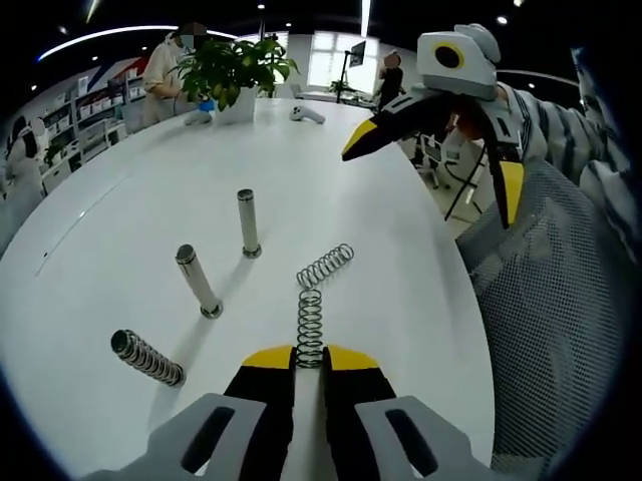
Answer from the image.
If you measured from the camera, how much farther would the point at (386, 223) be than the spring-covered pin at (147, 357)?
A) 9 cm
B) 17 cm
Answer: B
Depth check: which is nearer the camera, the spring at (310, 323) or the point at (482, 273)?
A) the point at (482, 273)
B) the spring at (310, 323)
Answer: B
How far off is the point at (329, 136) from whoever took this picture?
A) 27 cm
B) 15 cm
C) 50 cm
Answer: C
How far into the scene is the point at (141, 271), counting from the camera?
A) 6 cm
B) 15 cm
C) 9 cm
Answer: B
Where along the depth axis is the point at (176, 146), counting from the camera?
A) 23 cm
B) 41 cm
Answer: B
Depth-wise, the point at (152, 277) or the point at (175, 341): which comes first?
A) the point at (175, 341)
B) the point at (152, 277)
Answer: A
Compute the norm of the vector from the spring-covered pin at (147, 357) to the spring at (310, 323).
A) 35 cm
B) 19 cm
C) 10 cm
D) 6 cm
Answer: C
need distance the point at (152, 277) to the point at (482, 273)
A) 71 cm
B) 35 cm
Answer: B
